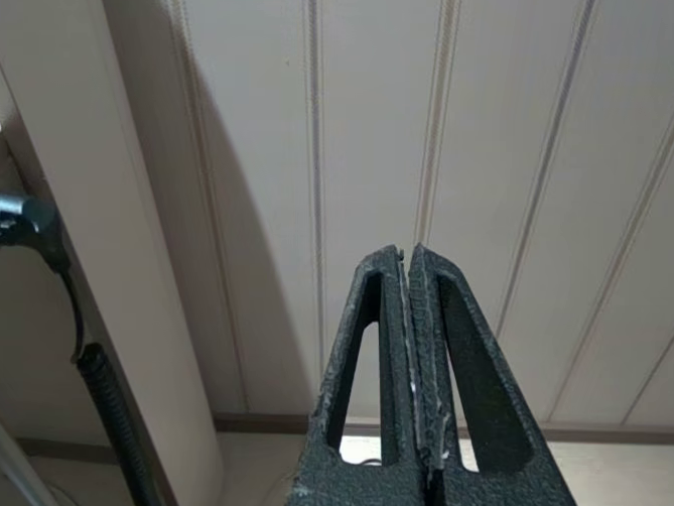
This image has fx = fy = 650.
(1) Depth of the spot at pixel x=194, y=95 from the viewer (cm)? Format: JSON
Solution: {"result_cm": 67.3}
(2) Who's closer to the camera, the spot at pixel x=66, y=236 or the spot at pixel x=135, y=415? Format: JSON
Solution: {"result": "spot at pixel x=66, y=236"}
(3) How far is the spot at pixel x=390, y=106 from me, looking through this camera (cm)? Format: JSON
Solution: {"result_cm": 65.3}
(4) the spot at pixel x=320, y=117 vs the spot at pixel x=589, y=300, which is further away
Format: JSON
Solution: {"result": "spot at pixel x=589, y=300"}
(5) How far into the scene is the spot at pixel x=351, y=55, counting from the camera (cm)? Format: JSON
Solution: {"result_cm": 62.0}
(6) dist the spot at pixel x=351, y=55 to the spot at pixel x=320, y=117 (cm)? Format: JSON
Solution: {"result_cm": 7.7}
